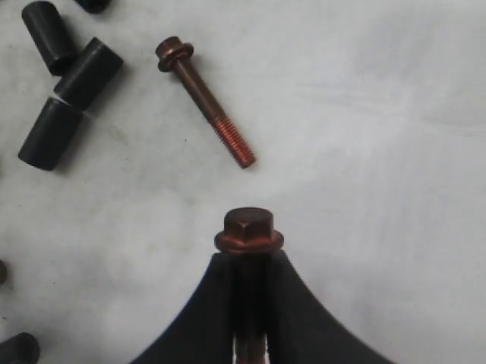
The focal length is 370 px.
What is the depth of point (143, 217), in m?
0.188
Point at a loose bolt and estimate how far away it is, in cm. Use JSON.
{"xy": [206, 99], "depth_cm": 17.8}
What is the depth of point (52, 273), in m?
0.191
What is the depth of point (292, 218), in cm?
18.1
